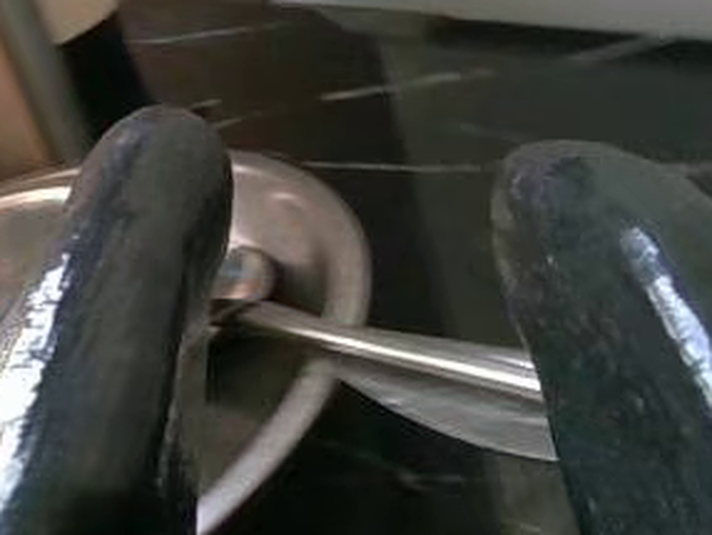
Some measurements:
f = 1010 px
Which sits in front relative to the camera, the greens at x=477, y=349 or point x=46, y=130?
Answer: No greens visible
Can the camera see the spoon handle right now? (yes/no)
Answer: Yes
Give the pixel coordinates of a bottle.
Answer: No bottle visible
